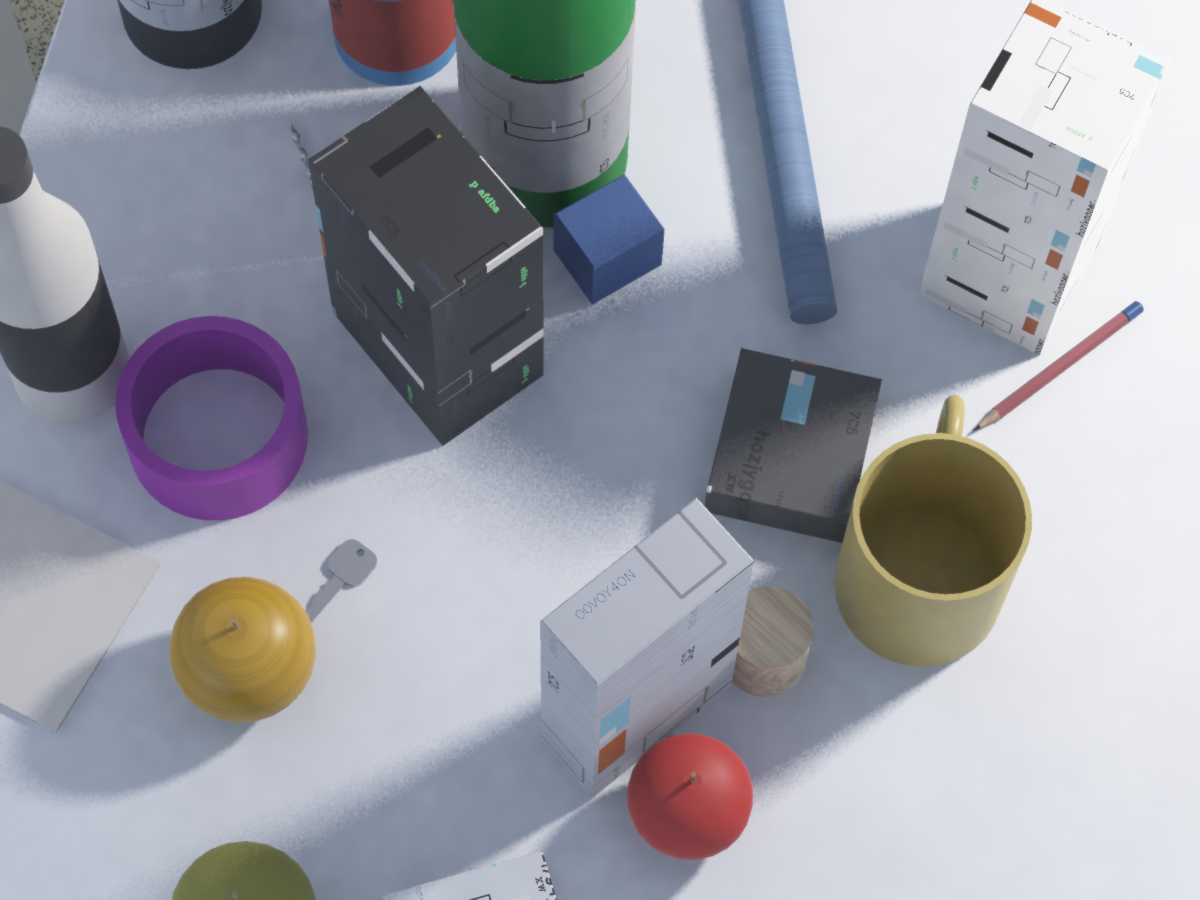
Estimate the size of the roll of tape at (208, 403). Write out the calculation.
True size ≈ 10.1 cm
Opposite edges: (181, 321), (245, 514)
Apparent size = √((245 - 181)² + (514 - 321)²) = 203 px
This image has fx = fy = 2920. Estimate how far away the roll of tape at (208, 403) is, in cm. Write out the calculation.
Depth = focal length · true size / apparent size = 2920 · 10.1 / 203 = 145.3 cm
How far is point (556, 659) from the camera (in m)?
1.288
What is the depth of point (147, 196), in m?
1.541
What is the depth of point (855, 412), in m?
1.468
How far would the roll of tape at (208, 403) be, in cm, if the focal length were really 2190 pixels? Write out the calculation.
Depth = focal length · true size / apparent size = 2190 · 10.1 / 203 = 109.0 cm
